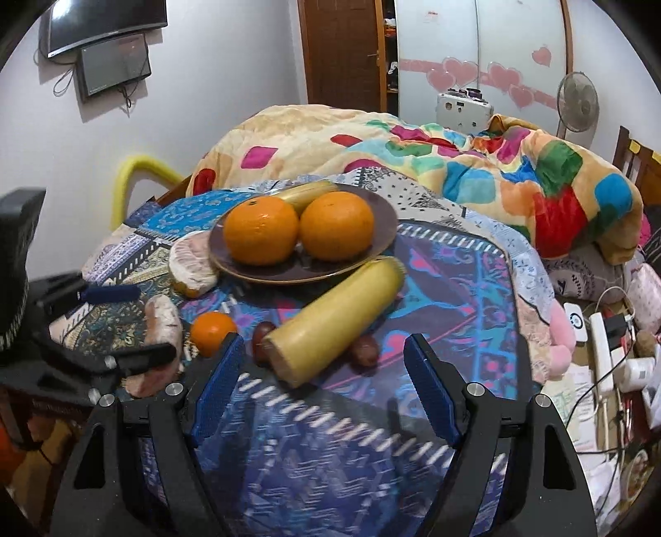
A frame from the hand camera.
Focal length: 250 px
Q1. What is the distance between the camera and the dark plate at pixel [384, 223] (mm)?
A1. about 244 millimeters

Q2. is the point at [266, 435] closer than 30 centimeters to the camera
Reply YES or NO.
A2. YES

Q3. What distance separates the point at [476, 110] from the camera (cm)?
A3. about 111.2 centimeters

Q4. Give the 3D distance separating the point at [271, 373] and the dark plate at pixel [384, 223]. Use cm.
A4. about 17.3 centimeters

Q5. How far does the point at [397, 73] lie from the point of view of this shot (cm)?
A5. about 144.7 centimeters

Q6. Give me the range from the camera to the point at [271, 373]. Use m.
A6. about 0.154 meters

